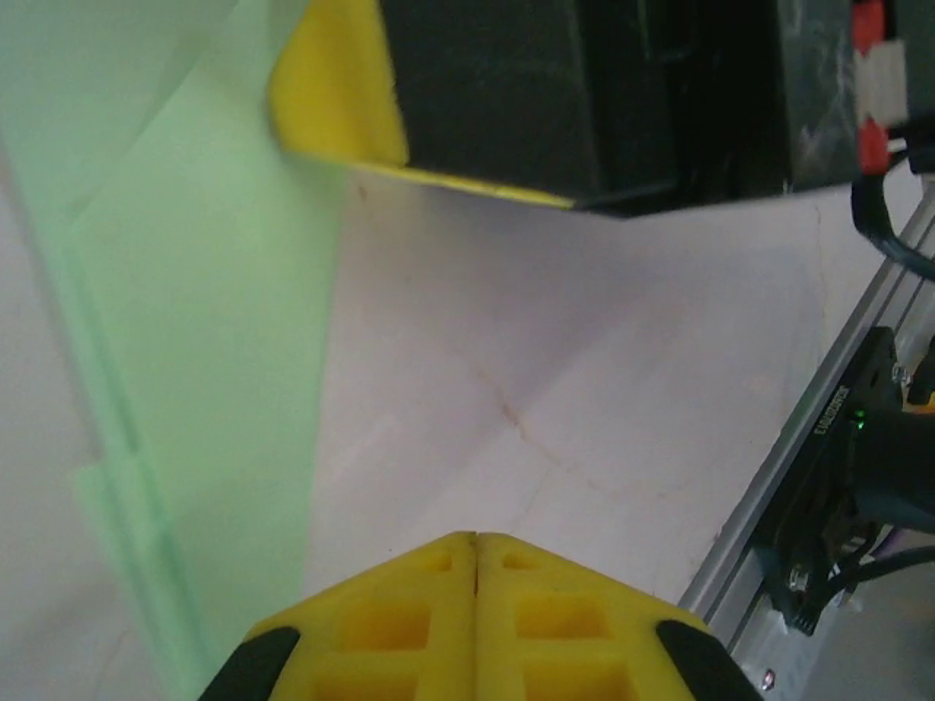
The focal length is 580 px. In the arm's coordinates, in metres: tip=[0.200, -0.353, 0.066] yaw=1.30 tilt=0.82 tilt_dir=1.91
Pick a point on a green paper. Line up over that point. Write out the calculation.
Green paper: pixel (190, 240)
Going straight down, the gripper lands at: (334, 501)
Error right in the image: about -0.029 m
Error up in the image: about 0.056 m
Image right, in the arm's axes = (cos(yaw), sin(yaw)) = (cos(1.30), sin(1.30)) = (0.267, 0.964)
Image up, in the arm's axes = (-sin(yaw), cos(yaw)) = (-0.964, 0.267)
Move = error right * image right + error up * image up = -0.029 * (0.267, 0.964) + 0.056 * (-0.964, 0.267) = (-0.062, -0.013) m
Target = tip + move = (0.200, -0.353) + (-0.062, -0.013) = (0.138, -0.366) m
Distance to move = sqrt((-0.062)^2 + (-0.013)^2) = 0.063 m
Already lined up (within 0.02 m)? 0.063 >= 0.02, so no
